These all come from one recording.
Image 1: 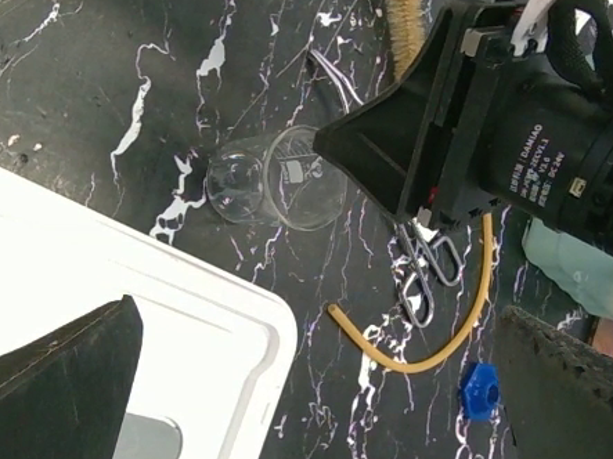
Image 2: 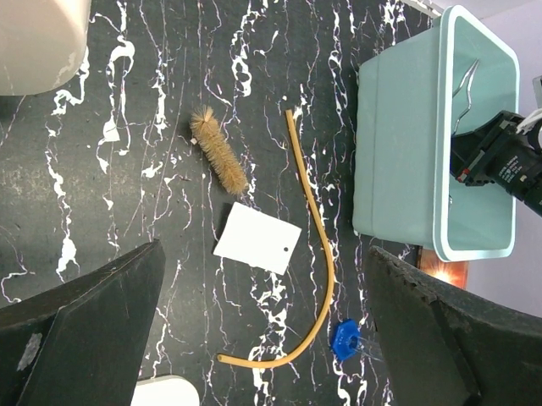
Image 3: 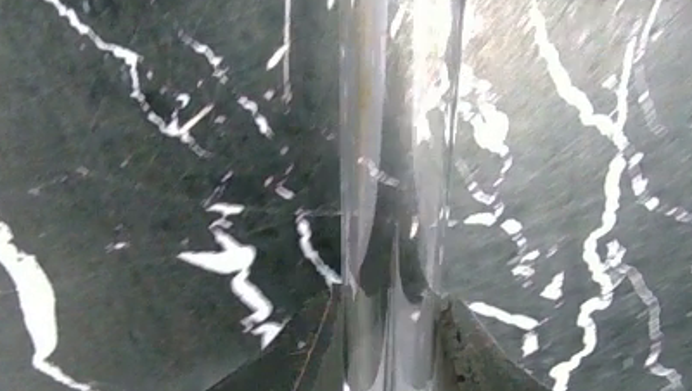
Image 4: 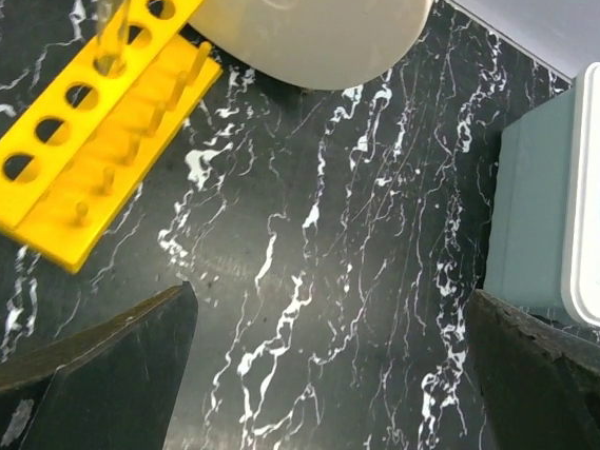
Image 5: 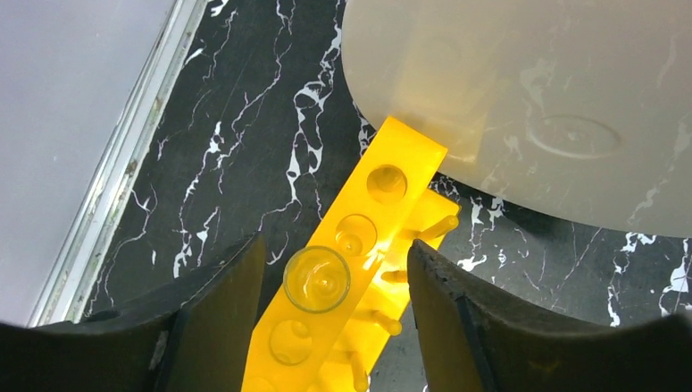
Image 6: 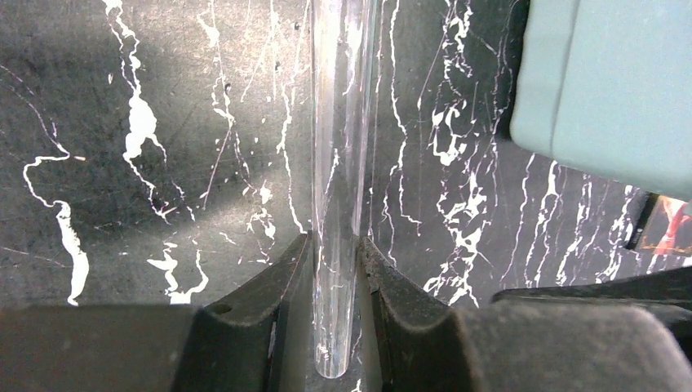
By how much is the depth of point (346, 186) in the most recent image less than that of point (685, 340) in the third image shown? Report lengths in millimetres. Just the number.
48
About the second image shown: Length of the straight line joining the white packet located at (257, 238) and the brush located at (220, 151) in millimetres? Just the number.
106
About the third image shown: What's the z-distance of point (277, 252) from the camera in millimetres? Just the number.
148
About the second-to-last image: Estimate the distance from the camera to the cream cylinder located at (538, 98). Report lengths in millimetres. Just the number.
156
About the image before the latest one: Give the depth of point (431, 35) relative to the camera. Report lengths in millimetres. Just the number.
147
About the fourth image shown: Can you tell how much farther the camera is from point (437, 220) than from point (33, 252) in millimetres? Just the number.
165
